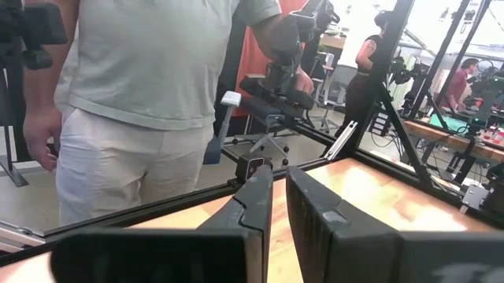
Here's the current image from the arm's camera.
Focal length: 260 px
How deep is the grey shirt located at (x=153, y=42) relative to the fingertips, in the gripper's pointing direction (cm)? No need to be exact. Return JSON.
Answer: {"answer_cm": 36}
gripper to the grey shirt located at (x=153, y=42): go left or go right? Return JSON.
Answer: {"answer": "left"}
